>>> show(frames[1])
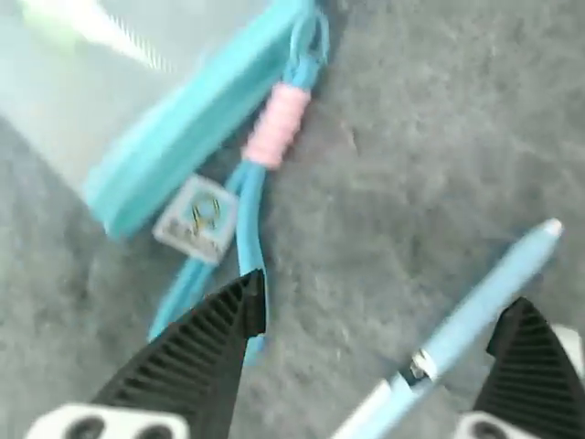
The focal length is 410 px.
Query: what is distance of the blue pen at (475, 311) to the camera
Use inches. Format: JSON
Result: {"value_in": 6.3}
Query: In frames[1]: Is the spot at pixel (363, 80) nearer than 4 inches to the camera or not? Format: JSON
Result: {"value": false}
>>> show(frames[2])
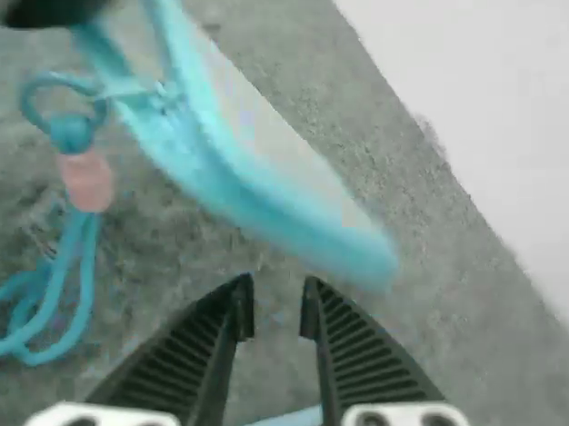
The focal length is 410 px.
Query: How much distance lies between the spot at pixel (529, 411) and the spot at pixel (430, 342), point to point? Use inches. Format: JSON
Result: {"value_in": 4.5}
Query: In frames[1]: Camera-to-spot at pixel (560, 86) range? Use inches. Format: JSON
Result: {"value_in": 6.2}
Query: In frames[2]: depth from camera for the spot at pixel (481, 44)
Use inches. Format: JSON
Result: {"value_in": 18.4}
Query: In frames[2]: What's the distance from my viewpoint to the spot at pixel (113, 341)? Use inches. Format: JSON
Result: {"value_in": 8.2}
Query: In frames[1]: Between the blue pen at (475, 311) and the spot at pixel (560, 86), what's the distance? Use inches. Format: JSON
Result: {"value_in": 3.6}
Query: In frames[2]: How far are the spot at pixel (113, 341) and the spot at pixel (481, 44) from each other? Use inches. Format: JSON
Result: {"value_in": 18.9}
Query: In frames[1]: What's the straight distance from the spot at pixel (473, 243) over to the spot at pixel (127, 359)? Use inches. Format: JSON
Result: {"value_in": 6.1}
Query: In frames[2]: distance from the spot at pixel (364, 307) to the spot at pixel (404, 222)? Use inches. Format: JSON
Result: {"value_in": 4.0}
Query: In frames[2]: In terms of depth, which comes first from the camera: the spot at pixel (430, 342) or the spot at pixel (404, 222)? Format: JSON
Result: {"value": "spot at pixel (430, 342)"}
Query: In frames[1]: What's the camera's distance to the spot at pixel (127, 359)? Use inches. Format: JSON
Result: {"value_in": 7.2}
